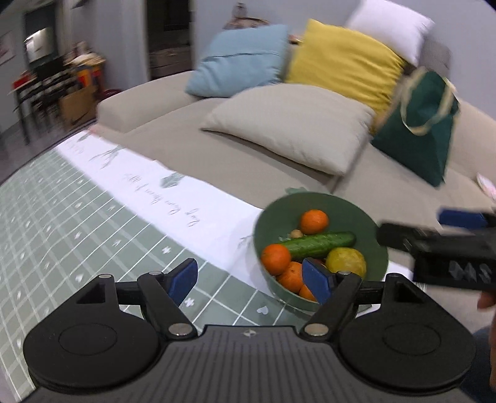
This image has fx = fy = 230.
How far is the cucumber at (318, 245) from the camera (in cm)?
36.4
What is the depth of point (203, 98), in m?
1.002
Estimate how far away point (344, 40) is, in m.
0.660
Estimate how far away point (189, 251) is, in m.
0.377
